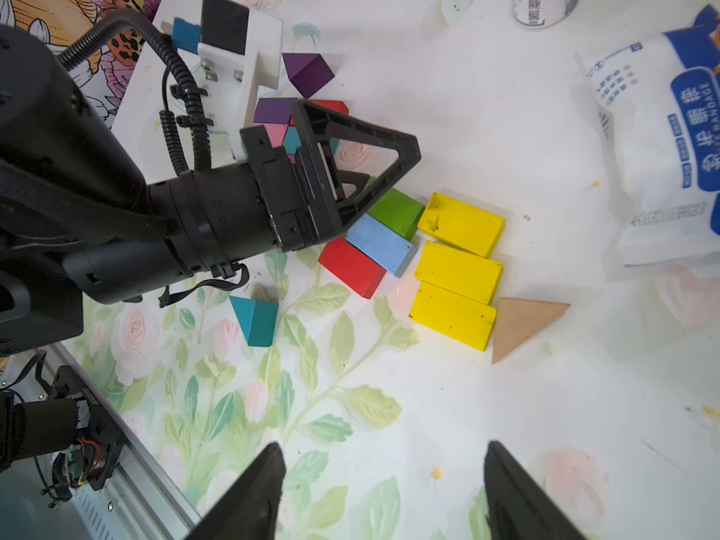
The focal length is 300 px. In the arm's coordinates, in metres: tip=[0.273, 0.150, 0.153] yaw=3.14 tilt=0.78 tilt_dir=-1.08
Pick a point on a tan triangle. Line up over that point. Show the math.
Tan triangle: at (536, 312)
Spot straight below the gripper: (467, 394)
Gap right in the picture: about 0.050 m
Gap up in the picture: about 0.052 m
Picture right, in the arm's axes = (cos(yaw), sin(yaw)) = (cos(3.14), sin(3.14)) = (-1.000, 0.002)
Picture up, in the arm's axes = (-sin(yaw), cos(yaw)) = (-0.002, -1.000)
Move = gap right * picture right + gap up * picture up = 0.050 * (-1.000, 0.002) + 0.052 * (-0.002, -1.000) = (-0.050, -0.052) m
Target = tip + move = (0.273, 0.150) + (-0.050, -0.052) = (0.223, 0.098) m
Length of the move = sqrt((-0.050)^2 + (-0.052)^2) = 0.072 m
Lined up to begin with (within 0.02 m)? 0.072 >= 0.02, so no
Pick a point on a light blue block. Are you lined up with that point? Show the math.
Light blue block: at (371, 237)
Spot straight below the gripper: (467, 394)
Gap right in the picture: about -0.074 m
Gap up in the picture: about 0.119 m
Picture right, in the arm's axes = (cos(yaw), sin(yaw)) = (cos(3.14), sin(3.14)) = (-1.000, 0.002)
Picture up, in the arm's axes = (-sin(yaw), cos(yaw)) = (-0.002, -1.000)
Move = gap right * picture right + gap up * picture up = -0.074 * (-1.000, 0.002) + 0.119 * (-0.002, -1.000) = (0.074, -0.119) m
Target = tip + move = (0.273, 0.150) + (0.074, -0.119) = (0.347, 0.031) m
Length of the move = sqrt(0.074^2 + (-0.119)^2) = 0.140 m
Lined up (within 0.02 m)? 0.140 >= 0.02, so no
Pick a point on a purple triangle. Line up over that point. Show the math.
Purple triangle: at (296, 60)
Spot straight below the gripper: (467, 394)
Gap right in the picture: about -0.158 m
Gap up in the picture: about 0.312 m
Picture right, in the arm's axes = (cos(yaw), sin(yaw)) = (cos(3.14), sin(3.14)) = (-1.000, 0.002)
Picture up, in the arm's axes = (-sin(yaw), cos(yaw)) = (-0.002, -1.000)
Move = gap right * picture right + gap up * picture up = -0.158 * (-1.000, 0.002) + 0.312 * (-0.002, -1.000) = (0.157, -0.312) m
Target = tip + move = (0.273, 0.150) + (0.157, -0.312) = (0.430, -0.162) m
Length of the move = sqrt(0.157^2 + (-0.312)^2) = 0.349 m
Lined up to begin with (within 0.02 m)? 0.349 >= 0.02, so no
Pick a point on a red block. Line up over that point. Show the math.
Red block: at (350, 265)
Spot straight below the gripper: (467, 394)
Gap right in the picture: about -0.095 m
Gap up in the picture: about 0.098 m
Picture right, in the arm's axes = (cos(yaw), sin(yaw)) = (cos(3.14), sin(3.14)) = (-1.000, 0.002)
Picture up, in the arm's axes = (-sin(yaw), cos(yaw)) = (-0.002, -1.000)
Move = gap right * picture right + gap up * picture up = -0.095 * (-1.000, 0.002) + 0.098 * (-0.002, -1.000) = (0.095, -0.098) m
Target = tip + move = (0.273, 0.150) + (0.095, -0.098) = (0.368, 0.052) m
Length of the move = sqrt(0.095^2 + (-0.098)^2) = 0.136 m
Lined up to begin with (within 0.02 m)? 0.136 >= 0.02, so no
